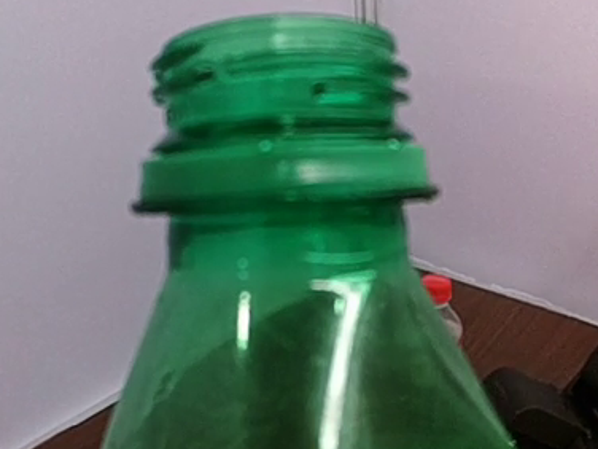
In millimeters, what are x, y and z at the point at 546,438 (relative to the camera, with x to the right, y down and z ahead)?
(126, 106, 235)

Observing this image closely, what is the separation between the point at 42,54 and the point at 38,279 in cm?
24.8

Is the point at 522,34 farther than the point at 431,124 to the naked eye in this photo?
No

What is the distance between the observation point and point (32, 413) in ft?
1.851

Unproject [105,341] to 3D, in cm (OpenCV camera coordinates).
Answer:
(-24.5, 14.1, 63.2)

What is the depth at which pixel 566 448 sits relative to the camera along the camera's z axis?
0.239 meters

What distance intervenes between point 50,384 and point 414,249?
0.654 m

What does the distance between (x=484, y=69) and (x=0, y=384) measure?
0.782 metres

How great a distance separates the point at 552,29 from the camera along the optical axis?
2.168 ft

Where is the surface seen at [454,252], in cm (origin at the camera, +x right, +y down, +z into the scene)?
(26.7, 4.5, 89.5)

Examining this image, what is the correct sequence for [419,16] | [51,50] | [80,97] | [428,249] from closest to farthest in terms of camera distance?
[51,50] < [80,97] < [419,16] < [428,249]

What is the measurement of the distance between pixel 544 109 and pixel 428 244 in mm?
328

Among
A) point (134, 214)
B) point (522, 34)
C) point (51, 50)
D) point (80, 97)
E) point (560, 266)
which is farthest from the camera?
point (560, 266)

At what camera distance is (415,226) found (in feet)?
3.091

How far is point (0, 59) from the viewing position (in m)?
0.487

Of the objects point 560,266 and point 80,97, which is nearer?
point 80,97

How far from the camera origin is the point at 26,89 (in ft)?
1.687

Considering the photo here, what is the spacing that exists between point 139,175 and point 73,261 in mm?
130

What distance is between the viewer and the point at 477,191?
2.722ft

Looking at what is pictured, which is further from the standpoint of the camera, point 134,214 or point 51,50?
point 134,214

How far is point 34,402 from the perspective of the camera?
564mm

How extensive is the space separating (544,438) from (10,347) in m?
0.549

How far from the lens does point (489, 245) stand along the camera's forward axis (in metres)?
0.839
